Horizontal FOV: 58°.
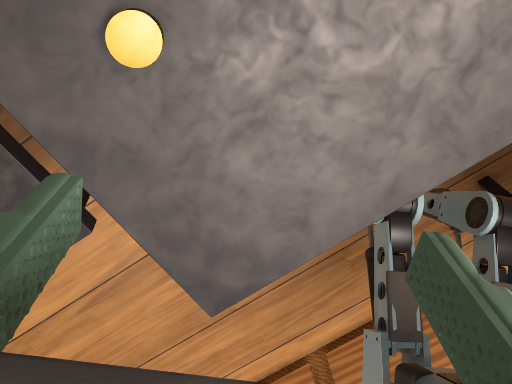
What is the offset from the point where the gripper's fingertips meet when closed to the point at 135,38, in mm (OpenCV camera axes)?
(-103, -145, 243)

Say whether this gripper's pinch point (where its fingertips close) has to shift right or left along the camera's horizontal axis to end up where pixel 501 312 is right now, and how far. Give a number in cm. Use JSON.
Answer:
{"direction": "right", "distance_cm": 6.2}

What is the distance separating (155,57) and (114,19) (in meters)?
0.044

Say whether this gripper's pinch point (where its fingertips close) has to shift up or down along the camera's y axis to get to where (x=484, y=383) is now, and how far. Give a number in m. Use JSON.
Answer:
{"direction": "down", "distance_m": 0.033}

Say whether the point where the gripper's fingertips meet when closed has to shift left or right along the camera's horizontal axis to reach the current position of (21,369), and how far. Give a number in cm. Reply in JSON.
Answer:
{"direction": "left", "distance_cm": 2.9}

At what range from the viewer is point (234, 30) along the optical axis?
41.5 centimetres

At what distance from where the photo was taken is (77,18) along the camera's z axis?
0.398 metres

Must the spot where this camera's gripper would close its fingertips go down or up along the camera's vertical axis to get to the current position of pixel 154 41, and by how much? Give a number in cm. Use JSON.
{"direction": "up", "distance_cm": 14.3}

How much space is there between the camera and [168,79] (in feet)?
1.410

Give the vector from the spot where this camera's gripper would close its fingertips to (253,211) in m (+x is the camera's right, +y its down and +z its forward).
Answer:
(-0.002, 0.009, 0.353)

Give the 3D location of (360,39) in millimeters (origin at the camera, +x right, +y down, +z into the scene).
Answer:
(98, -143, 430)

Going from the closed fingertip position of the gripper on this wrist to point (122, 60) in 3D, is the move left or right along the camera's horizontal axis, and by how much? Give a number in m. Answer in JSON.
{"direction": "left", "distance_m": 0.116}

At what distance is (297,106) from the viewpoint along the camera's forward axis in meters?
0.454

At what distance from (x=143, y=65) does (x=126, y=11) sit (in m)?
0.046

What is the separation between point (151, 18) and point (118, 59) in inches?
1.82

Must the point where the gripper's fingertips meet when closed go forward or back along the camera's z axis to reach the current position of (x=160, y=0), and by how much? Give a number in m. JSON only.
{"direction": "forward", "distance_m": 0.245}

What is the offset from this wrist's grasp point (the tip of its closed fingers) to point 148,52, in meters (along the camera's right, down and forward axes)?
(-0.093, -0.135, 0.249)

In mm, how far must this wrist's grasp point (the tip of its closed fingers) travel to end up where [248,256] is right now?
385

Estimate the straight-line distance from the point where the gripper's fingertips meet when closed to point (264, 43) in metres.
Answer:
0.310

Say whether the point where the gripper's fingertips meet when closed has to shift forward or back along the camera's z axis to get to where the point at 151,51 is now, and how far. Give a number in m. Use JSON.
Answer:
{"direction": "forward", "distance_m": 0.249}
